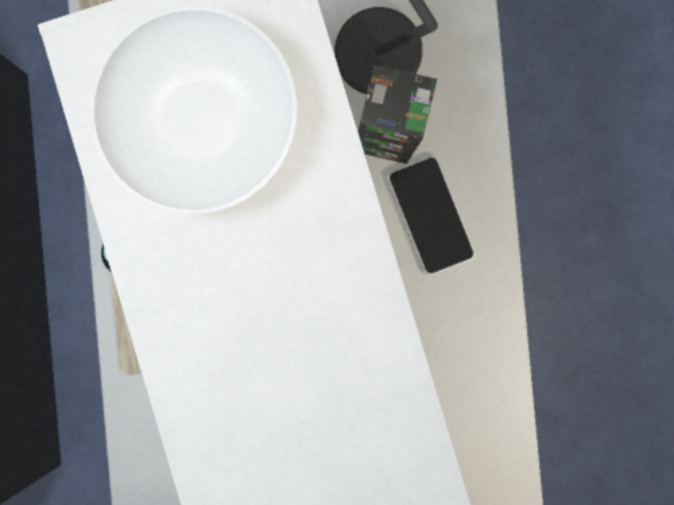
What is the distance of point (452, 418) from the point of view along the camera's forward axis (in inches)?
47.16

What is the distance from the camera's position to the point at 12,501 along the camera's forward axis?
192.5cm

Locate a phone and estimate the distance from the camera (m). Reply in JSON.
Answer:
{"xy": [430, 216], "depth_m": 1.201}

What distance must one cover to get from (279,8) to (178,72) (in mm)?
102

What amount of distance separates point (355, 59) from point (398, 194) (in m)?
0.178

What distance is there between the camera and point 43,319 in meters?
1.906

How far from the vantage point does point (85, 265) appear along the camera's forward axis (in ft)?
6.397

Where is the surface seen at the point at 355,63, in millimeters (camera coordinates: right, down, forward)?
(22, -237, 1198)

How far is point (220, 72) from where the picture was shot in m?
0.800

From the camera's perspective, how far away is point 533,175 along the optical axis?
1.973m

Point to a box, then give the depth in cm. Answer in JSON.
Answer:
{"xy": [395, 113], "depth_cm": 101.8}

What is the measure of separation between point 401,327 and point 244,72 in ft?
0.831

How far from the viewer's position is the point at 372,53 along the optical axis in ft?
3.934

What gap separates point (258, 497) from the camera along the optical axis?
2.591 feet

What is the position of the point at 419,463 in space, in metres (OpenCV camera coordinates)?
(0.070, 0.179, 0.793)

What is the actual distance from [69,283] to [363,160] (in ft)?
4.242
